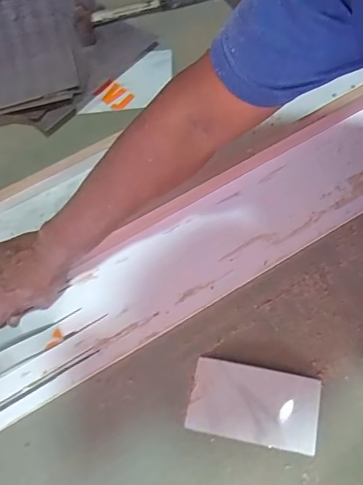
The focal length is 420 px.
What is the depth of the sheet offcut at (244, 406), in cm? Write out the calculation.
Edge pixels: (190, 392), (318, 419)
True size ~ 15.4 cm
Apparent size = sqrt((318 - 190)**2 + (419 - 392)**2) = 131 px
Depth = focal length * true size / apparent size = 420 * 15.4 / 131 = 49.4 cm
